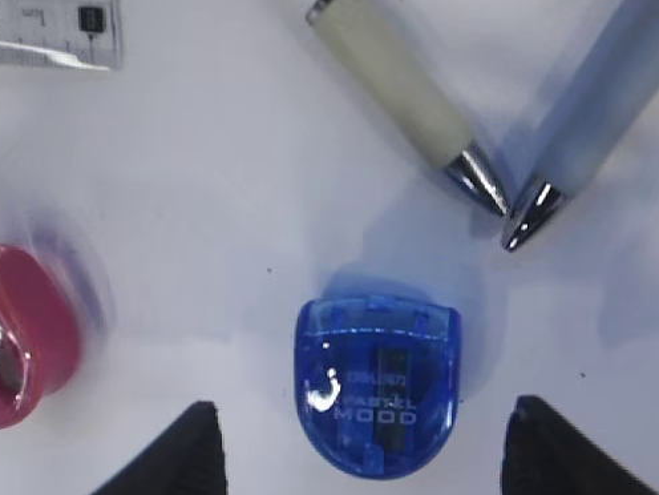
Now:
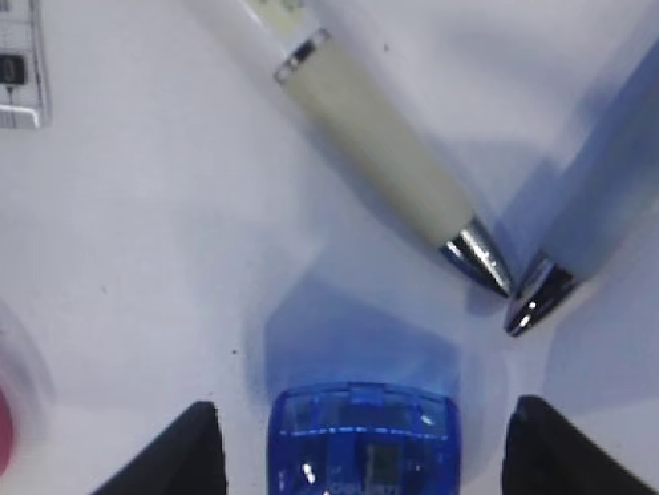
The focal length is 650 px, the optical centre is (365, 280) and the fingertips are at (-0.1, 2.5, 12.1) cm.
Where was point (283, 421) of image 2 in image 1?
[308, 323]
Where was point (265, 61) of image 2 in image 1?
[300, 7]
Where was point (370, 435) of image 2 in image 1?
[383, 336]
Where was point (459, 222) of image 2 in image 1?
[460, 143]
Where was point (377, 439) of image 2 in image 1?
[390, 343]
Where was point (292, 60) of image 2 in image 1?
[321, 2]
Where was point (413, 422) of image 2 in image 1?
[420, 325]
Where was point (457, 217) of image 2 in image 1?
[458, 138]
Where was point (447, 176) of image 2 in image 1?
[449, 102]
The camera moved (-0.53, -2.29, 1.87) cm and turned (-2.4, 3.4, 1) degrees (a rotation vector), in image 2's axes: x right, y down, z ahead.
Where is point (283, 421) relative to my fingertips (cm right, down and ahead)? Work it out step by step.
In image 1: (308, 323)
Lens distortion: small
Without the rotation = (308, 323) rotated by (2.4, -3.4, -1) degrees = (270, 297)
Disparity in y = 297 − 421 = -124 px
Pixels from centre = 297 − 280 = 17 px
Depth = (focal length × move down − pixels from centre × move ahead) / disparity = (650 × (-2.29) − 17 × 1.87) / (-124) = (-1488.5 − 31.79) / (-124) = -1520.29 / (-124) = 12.3 cm
Right of the camera = (x − centre x) × depth / focal length = (283 − 365) × 12.3 / 650 = -1.6 cm
Down from the camera = (y − centre y) × depth / focal length = (421 − 280) × 12.3 / 650 = 2.7 cm
From the fingertips = (right, down, depth) − fingertips = (-1.6, 2.7, 12.3) − (-0.1, 2.5, 12.1) = (-1.5, 0.2, 0.2) cm
Between the fingers? yes
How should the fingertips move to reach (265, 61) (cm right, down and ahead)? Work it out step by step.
In image 1: (300, 7)
Lens distortion: small
Without the rotation = (300, 7) rotated by (2.4, -3.4, -1) degrees = (254, -26)
Disparity in y = -26 − 61 = -87 px
Pixels from centre = -26 − 280 = -306 px
Depth = (focal length × move down − pixels from centre × move ahead) / disparity = (650 × (-2.29) − (-306) × 1.87) / (-87) = (-1488.5 − (-572.22)) / (-87) = -916.28 / (-87) = 10.5 cm
Right of the camera = (x − centre x) × depth / focal length = (265 − 365) × 10.5 / 650 = -1.6 cm
Down from the camera = (y − centre y) × depth / focal length = (61 − 280) × 10.5 / 650 = -3.5 cm
From the fingertips = (right, down, depth) − fingertips = (-1.6, -3.5, 10.5) − (-0.1, 2.5, 12.1) = (-1.5, -6.0, -1.6) cm
Between the fingers? no
